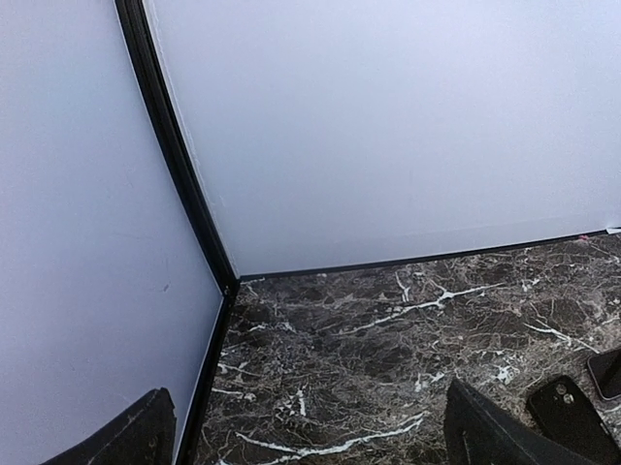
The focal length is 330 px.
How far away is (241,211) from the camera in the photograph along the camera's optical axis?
22.33 inches

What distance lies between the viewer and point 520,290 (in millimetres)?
450

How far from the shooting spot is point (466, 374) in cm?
36.6

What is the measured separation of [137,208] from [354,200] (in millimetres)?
333

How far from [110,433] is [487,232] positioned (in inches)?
24.67

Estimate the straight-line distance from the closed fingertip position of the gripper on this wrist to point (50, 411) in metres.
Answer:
0.29

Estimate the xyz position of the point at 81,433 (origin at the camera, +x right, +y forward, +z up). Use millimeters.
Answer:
(-221, 241, -201)

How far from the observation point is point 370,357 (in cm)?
42.3

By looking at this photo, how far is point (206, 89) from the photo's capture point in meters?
0.45

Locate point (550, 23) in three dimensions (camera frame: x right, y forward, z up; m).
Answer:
(0.379, 0.337, 0.321)

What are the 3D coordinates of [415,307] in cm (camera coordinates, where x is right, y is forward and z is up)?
(17.2, 47.8, -11.2)

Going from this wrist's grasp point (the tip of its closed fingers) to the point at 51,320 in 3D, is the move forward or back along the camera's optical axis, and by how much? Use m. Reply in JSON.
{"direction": "forward", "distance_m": 0.154}

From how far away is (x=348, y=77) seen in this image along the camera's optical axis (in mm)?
431

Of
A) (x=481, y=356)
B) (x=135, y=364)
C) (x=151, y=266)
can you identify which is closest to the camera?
(x=135, y=364)

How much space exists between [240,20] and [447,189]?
1.356ft

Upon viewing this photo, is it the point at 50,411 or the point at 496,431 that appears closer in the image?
the point at 496,431

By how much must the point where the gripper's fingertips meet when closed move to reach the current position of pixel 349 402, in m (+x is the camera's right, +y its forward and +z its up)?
(0.056, 0.282, -0.155)

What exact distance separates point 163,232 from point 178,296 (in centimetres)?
10.0

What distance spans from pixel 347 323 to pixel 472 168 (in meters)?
0.32

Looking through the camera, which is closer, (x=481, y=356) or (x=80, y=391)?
(x=80, y=391)

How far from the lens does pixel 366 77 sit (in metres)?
0.43

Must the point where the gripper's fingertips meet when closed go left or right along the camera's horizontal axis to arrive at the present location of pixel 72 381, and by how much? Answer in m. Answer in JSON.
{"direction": "left", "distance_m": 0.230}

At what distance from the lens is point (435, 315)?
45.7cm

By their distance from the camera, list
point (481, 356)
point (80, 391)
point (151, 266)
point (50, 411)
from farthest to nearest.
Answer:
1. point (151, 266)
2. point (481, 356)
3. point (80, 391)
4. point (50, 411)

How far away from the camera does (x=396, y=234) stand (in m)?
0.57

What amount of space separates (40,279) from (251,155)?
1.164 feet

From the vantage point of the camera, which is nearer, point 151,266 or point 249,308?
point 151,266
